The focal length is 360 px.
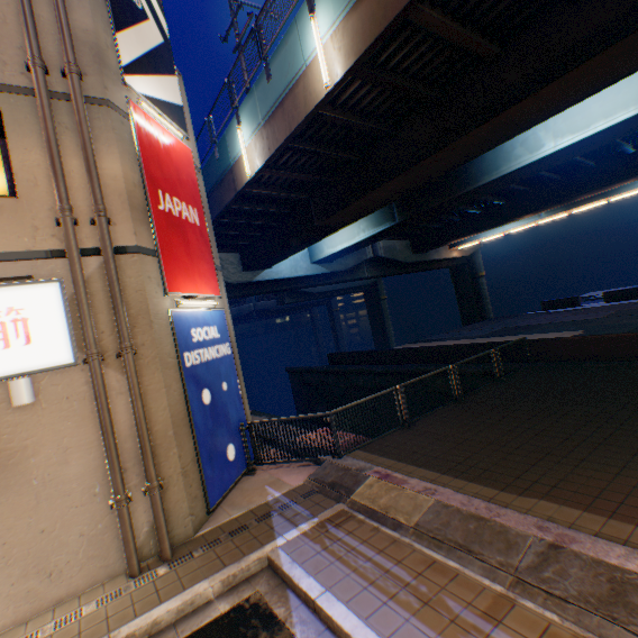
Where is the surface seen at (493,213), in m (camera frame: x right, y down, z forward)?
(12.56, -7.61, 26.41)

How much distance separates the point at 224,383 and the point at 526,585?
7.07 metres

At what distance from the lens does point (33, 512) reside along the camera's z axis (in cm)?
565

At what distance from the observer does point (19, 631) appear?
523 cm

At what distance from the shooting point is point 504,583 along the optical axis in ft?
14.9

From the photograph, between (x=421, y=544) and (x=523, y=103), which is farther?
(x=523, y=103)

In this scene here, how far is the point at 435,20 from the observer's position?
7553 mm

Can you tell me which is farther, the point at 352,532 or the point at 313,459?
the point at 313,459

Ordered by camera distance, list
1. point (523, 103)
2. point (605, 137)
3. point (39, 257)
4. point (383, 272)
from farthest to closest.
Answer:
point (383, 272) > point (605, 137) > point (523, 103) > point (39, 257)

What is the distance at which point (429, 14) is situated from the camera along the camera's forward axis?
7.37 meters

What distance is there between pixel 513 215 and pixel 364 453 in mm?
22995

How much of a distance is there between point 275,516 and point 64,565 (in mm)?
3589

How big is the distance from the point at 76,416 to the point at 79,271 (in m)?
2.52

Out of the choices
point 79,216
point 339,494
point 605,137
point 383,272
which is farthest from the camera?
point 383,272

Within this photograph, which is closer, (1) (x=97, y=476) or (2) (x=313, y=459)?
(1) (x=97, y=476)

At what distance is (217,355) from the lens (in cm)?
920

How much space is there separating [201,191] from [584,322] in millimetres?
23415

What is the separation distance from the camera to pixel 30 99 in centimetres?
625

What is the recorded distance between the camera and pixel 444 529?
221 inches

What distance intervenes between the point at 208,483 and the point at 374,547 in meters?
3.81

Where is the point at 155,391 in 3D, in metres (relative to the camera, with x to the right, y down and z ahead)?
(-3.18, 1.40, 6.87)

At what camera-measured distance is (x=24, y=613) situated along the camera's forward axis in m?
5.46

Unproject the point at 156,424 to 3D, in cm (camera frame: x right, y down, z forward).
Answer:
(-313, 202, 682)
